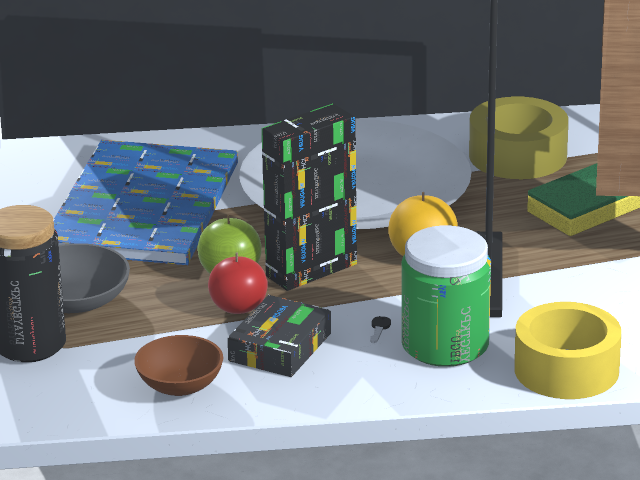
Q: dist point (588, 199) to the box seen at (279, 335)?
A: ~0.43 meters
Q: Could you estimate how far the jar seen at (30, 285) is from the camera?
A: ~2.37 meters
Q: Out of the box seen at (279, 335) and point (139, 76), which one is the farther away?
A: point (139, 76)
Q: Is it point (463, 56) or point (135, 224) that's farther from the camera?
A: point (463, 56)
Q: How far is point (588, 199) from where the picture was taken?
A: ~2.63 meters
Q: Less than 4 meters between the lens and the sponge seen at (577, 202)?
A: yes
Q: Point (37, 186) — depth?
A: ~2.74 meters
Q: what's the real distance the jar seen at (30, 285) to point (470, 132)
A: ~0.62 meters
